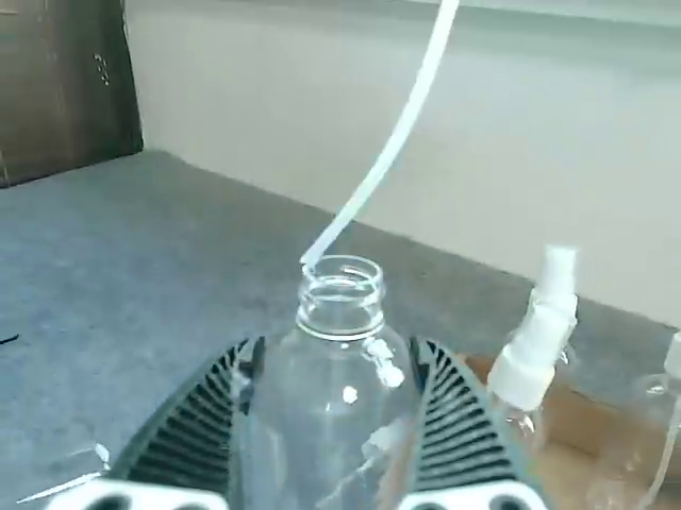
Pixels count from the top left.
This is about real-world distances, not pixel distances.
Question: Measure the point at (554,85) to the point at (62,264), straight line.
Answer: approx. 0.478 m

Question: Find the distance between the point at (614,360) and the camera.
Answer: approx. 0.384 m

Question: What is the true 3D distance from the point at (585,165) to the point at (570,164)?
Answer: approx. 0.012 m

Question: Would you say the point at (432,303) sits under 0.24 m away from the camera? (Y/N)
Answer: N

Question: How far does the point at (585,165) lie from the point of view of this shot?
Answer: approx. 0.424 m

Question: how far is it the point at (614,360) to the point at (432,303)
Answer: approx. 0.151 m

